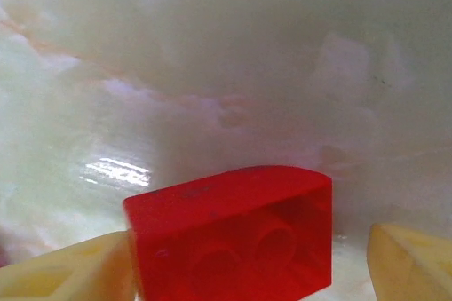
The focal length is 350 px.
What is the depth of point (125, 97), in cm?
9.8
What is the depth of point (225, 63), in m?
0.091
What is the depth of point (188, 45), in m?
0.091
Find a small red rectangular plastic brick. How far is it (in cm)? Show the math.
Pixel: (231, 245)
Edge pixels: (136, 263), (331, 230)
Size in pixels = sqrt((331 - 136)**2 + (263 - 230)**2) = 198 px
True size ~ 4.7 cm
Depth = focal length * true size / size in pixels = 350 * 4.7 / 198 = 8.3 cm
